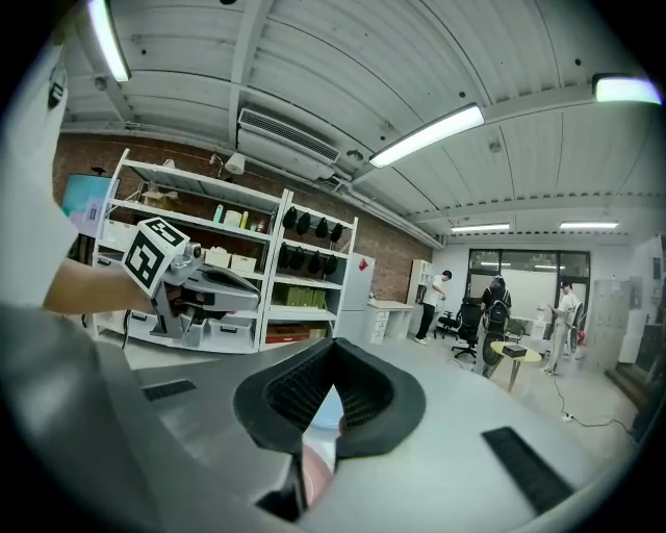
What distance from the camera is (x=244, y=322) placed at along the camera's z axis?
1599mm

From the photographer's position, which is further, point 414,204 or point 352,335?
point 414,204

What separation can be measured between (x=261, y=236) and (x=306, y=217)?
1.827 ft

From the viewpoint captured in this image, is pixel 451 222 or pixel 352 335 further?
pixel 451 222

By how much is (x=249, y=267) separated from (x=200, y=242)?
1.002m

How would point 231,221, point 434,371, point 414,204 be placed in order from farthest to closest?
point 414,204, point 434,371, point 231,221

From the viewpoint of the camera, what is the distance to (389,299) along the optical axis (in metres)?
3.780

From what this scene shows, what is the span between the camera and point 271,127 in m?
1.409

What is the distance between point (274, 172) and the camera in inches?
87.93

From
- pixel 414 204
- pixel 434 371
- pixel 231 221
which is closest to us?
pixel 231 221

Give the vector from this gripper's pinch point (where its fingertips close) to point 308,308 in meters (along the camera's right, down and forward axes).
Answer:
(-0.342, 0.620, 2.035)

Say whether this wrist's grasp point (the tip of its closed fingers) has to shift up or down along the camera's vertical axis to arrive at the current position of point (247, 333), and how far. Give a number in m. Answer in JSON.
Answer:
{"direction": "down", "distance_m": 0.764}

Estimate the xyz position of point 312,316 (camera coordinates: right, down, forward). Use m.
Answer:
(-0.265, 0.719, 1.936)

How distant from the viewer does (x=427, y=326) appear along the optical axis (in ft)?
10.097

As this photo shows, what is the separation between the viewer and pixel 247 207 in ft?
6.702

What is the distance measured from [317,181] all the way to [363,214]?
48.32 inches

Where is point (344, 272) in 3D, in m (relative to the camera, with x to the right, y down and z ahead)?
(0.159, 0.159, 2.162)

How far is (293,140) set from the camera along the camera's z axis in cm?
158.9

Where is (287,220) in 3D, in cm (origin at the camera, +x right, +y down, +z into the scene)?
(-50.7, -45.0, 168.4)

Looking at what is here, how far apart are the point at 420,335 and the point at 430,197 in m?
2.980

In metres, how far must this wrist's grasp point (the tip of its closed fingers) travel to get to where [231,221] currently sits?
1.935

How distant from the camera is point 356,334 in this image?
241.5 centimetres

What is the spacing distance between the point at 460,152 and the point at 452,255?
3908mm

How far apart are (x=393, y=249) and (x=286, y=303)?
9.465ft

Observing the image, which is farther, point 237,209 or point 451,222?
point 451,222

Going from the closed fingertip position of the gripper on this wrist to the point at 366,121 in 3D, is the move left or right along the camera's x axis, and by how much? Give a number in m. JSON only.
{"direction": "right", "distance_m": 0.390}

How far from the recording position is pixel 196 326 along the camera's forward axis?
1.178m
